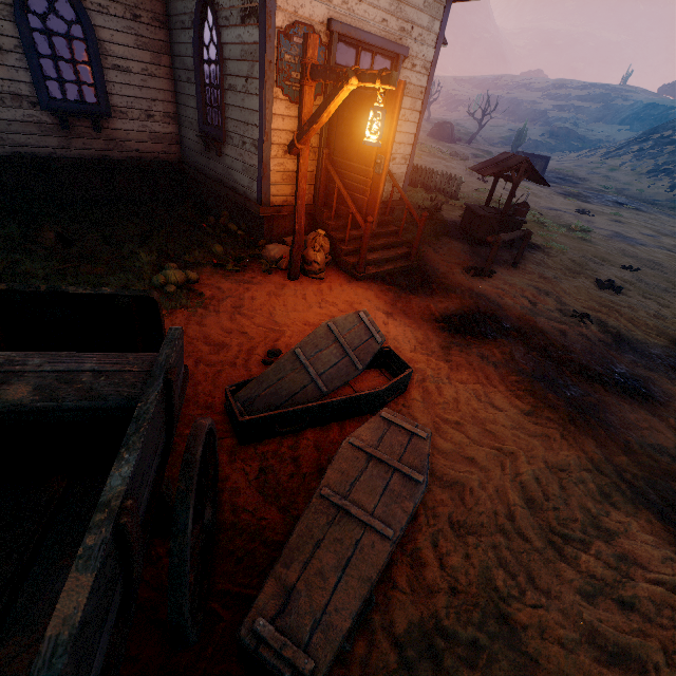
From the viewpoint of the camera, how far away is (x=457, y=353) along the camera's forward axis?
4.94 metres

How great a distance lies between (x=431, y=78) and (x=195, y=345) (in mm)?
7458

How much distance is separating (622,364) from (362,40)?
684cm

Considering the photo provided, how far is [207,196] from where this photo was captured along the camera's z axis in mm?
8242

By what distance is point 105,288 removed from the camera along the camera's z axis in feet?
6.87

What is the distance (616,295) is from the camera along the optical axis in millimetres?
7941

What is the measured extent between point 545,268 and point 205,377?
8.92 metres

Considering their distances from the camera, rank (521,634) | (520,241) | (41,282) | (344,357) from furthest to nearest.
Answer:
(520,241)
(41,282)
(344,357)
(521,634)

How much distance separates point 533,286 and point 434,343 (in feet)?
13.8

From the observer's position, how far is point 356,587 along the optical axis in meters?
1.98

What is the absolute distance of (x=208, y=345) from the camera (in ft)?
13.9

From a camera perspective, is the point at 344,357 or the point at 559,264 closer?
the point at 344,357

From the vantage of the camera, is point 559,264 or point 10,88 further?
point 559,264

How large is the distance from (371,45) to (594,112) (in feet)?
277

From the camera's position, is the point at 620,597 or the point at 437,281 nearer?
the point at 620,597

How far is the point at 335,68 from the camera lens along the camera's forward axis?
161 inches

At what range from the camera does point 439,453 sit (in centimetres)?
339

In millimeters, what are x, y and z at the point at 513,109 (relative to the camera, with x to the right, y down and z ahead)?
(35999, -46810, 69188)

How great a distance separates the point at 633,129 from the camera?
58.4m

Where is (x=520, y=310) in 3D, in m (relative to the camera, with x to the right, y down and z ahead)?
(3.50, -0.54, 6.50)

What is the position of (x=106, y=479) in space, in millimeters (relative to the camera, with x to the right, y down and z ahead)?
(-1172, 713, 1708)

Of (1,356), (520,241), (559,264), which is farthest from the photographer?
(520,241)

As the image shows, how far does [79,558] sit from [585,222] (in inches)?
781
